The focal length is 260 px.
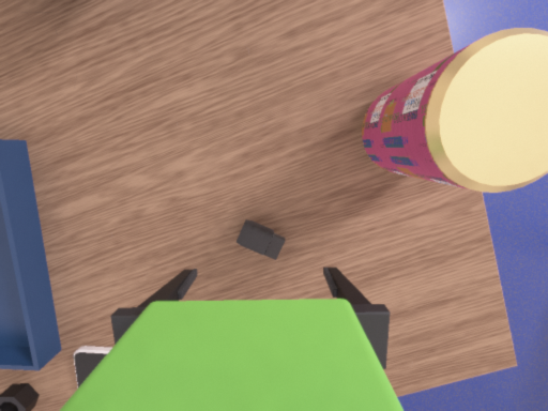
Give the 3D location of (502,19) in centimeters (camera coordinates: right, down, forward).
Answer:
(89.8, -72.9, 102.5)

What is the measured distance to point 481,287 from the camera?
25.7 centimetres

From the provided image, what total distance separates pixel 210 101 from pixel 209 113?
1.1 cm

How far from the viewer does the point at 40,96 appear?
22.9 cm

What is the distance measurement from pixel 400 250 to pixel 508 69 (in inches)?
6.75

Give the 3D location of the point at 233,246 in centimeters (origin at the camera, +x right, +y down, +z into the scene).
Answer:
(-3.9, 4.0, 25.4)

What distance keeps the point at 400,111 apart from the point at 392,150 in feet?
0.089

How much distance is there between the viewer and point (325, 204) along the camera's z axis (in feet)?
0.797

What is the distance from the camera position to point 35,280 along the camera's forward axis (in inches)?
9.90

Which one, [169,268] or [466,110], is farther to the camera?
[169,268]

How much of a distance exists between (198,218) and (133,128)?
0.323 ft

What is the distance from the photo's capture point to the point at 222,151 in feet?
0.770

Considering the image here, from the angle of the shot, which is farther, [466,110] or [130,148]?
[130,148]

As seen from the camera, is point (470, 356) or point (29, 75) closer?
point (29, 75)

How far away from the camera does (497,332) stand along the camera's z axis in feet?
0.875

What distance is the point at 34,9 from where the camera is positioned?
0.214 metres

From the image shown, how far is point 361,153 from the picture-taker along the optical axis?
23.2cm
